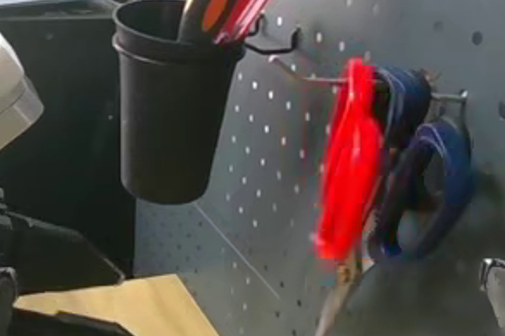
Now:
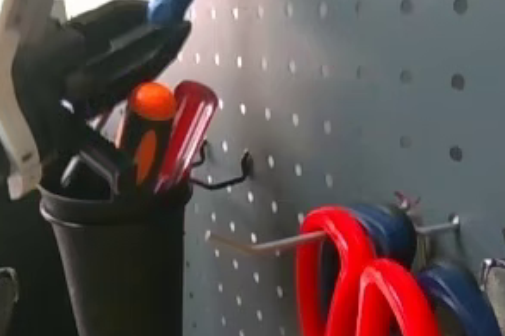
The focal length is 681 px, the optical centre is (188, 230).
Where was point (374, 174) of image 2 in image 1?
[407, 53]
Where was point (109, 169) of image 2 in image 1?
[180, 13]
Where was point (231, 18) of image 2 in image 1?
out of view
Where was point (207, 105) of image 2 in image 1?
out of view
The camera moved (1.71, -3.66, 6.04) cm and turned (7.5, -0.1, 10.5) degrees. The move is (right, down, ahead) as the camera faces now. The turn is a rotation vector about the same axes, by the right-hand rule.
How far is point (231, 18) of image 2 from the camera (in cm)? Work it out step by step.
Match in image 1: out of view, so can't triangulate
Depth by eye: about 33.3 cm
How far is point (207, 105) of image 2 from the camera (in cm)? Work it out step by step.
Match in image 1: out of view, so can't triangulate
Depth by eye: about 30.0 cm
